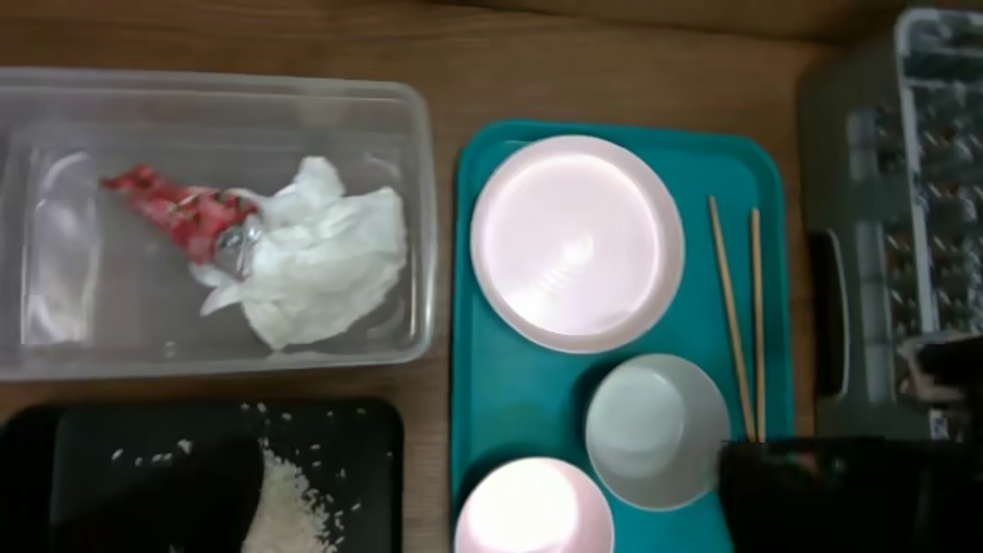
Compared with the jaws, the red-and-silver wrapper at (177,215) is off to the left.
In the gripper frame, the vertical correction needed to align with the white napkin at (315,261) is 8.3cm down.
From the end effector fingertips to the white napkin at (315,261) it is 31.7cm.
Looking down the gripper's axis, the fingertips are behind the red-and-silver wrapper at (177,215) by 26.9cm.
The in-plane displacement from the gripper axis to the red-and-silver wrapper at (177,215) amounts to 22.8cm left and 4.4cm down.
